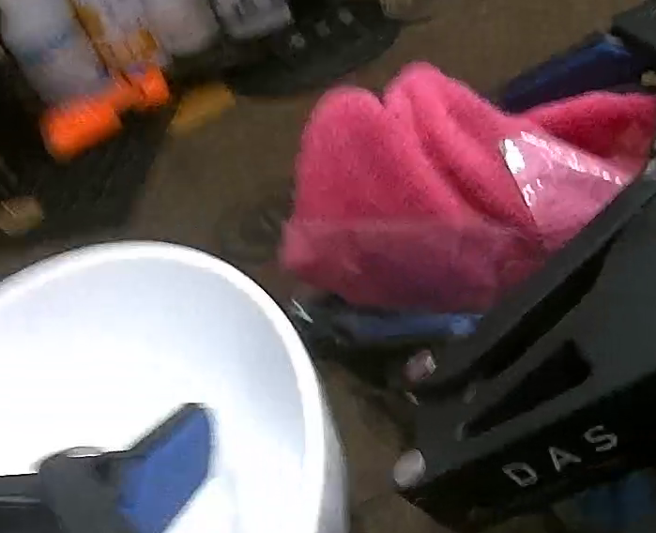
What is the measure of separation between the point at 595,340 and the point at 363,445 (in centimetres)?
9.5

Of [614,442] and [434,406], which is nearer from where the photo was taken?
[614,442]

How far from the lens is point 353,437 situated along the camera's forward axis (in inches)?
7.46

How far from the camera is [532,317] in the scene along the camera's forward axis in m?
0.126

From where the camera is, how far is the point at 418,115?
0.566ft

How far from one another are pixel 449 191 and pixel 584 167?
0.033 m

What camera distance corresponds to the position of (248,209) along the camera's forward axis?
27.3 centimetres

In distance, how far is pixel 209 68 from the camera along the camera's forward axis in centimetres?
34.7

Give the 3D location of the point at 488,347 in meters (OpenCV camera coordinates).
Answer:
(0.030, 0.015, 0.129)

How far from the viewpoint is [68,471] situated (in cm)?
9.5

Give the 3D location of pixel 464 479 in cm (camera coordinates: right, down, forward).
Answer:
(2.3, 3.7, 11.5)

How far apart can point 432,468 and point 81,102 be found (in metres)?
0.275

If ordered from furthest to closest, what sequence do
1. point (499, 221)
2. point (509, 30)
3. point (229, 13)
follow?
point (229, 13)
point (509, 30)
point (499, 221)

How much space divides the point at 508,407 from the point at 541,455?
0.012 meters

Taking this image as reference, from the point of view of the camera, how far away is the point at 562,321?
11.6 centimetres

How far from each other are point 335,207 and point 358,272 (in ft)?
0.059

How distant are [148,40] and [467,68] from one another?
7.04 inches

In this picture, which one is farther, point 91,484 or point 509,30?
point 509,30

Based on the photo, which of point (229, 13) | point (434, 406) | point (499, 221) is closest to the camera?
point (434, 406)

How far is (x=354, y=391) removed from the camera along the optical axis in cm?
19.9

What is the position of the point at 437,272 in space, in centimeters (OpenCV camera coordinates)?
(2.7, 0.2, 16.8)

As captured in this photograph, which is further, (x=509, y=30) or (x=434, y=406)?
(x=509, y=30)

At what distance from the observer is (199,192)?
0.955 ft
